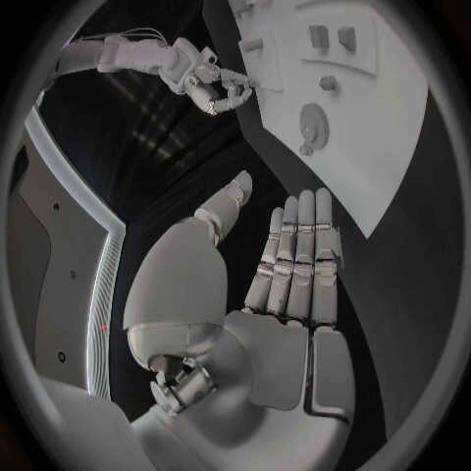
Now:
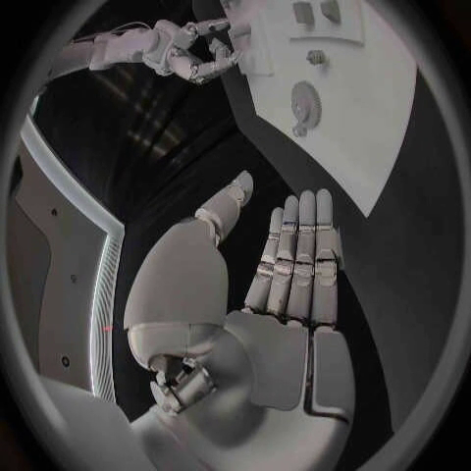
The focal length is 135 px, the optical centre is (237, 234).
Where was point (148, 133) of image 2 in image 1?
[153, 135]
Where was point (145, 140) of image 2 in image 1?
[150, 142]
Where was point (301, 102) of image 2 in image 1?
[310, 124]
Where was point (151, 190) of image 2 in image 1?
[154, 192]
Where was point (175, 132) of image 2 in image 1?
[180, 136]
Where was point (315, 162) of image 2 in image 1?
[319, 180]
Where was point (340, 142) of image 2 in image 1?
[345, 165]
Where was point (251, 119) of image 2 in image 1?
[257, 130]
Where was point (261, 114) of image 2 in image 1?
[268, 127]
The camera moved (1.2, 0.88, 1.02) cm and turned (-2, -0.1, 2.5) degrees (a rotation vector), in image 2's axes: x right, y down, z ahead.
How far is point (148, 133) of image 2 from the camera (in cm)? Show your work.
Same point in image 1: (153, 135)
Lens distortion: too large to triangulate
Estimated depth ~ 109.4 cm
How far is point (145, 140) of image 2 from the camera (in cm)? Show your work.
Same point in image 1: (150, 142)
Lens distortion: too large to triangulate
Estimated depth ~ 113.1 cm
